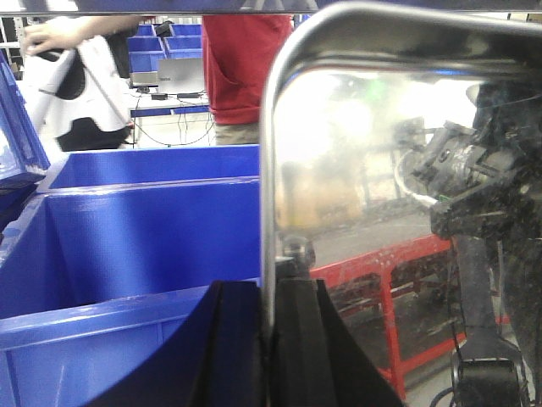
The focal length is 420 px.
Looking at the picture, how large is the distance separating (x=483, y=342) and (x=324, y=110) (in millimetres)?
138

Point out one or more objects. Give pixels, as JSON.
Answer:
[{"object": "mirror-shiny silver tray", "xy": [381, 170]}]

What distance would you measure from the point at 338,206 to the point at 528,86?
0.351 feet

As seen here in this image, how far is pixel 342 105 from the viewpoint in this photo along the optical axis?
0.500ft

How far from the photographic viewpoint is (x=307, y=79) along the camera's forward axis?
14.6cm

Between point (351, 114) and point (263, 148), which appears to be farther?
point (351, 114)

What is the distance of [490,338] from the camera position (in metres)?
0.20

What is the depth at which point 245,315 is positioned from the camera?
101 millimetres

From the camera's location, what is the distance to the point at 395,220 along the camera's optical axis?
0.17 metres

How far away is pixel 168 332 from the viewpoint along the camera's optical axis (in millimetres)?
343

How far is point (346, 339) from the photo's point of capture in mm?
92

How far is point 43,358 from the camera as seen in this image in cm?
31.5

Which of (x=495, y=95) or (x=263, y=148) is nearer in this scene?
(x=263, y=148)

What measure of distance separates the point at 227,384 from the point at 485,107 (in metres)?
0.16

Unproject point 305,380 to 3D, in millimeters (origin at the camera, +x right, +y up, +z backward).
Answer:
(8, -37, -79)

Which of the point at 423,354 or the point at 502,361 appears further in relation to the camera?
the point at 502,361

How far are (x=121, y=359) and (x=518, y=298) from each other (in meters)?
0.28

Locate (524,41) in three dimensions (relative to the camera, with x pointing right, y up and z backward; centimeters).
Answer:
(10.3, 5.6, -16.4)
